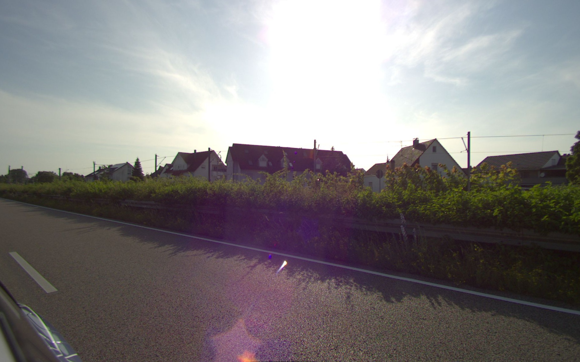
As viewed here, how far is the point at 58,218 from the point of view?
14.5 metres

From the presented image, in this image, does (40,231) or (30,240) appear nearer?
(30,240)

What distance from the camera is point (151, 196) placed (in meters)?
13.4

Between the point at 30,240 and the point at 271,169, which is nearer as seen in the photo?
the point at 30,240

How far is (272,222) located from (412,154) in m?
42.3

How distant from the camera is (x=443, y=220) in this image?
205 inches

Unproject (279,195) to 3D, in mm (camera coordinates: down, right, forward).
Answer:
(433, -171, 8917)

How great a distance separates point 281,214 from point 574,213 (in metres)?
5.44

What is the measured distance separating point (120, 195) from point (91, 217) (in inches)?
73.5

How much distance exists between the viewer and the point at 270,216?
26.3 ft

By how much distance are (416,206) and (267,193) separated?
413 cm

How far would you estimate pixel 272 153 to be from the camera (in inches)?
2689

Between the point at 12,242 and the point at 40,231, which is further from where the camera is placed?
the point at 40,231

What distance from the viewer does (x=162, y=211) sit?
465 inches

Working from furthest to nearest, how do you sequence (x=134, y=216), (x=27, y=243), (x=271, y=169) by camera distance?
1. (x=271, y=169)
2. (x=134, y=216)
3. (x=27, y=243)

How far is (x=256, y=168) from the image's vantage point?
6264 cm

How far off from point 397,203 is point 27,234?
1088 cm

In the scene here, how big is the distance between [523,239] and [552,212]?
52cm

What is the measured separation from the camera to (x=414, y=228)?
18.3ft

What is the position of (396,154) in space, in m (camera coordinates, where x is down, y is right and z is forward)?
(-4.32, 19.01, 51.47)

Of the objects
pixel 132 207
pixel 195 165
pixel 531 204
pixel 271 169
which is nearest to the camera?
pixel 531 204

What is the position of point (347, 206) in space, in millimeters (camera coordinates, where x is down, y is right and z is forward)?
(554, 1332, 6499)

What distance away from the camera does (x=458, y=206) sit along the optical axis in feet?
17.6
